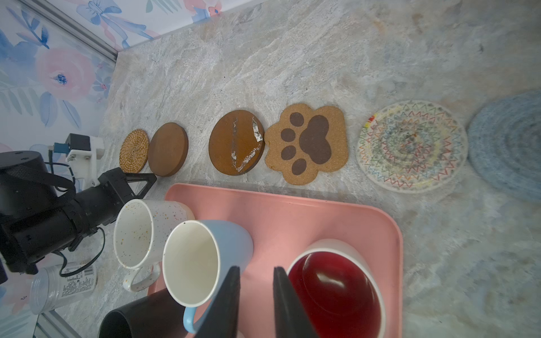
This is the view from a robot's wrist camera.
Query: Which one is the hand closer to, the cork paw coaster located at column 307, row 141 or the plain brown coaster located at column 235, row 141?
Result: cork paw coaster
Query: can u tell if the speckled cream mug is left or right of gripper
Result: left
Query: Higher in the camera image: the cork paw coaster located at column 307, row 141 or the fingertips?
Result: the cork paw coaster located at column 307, row 141
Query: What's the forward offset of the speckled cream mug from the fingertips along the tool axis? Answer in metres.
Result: 0.135
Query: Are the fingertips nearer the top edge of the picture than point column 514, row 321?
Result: yes
